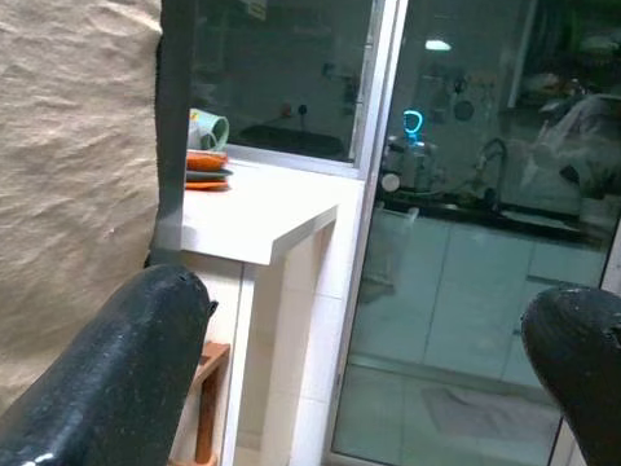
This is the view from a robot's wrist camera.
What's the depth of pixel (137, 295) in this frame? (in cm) roughly 7 centimetres
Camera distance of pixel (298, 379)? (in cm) roughly 108 centimetres
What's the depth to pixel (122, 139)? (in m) roughly 0.40 metres
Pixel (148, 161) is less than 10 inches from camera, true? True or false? false
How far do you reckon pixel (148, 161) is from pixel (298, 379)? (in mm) roughly 746 millimetres
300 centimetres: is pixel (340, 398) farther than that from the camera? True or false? false
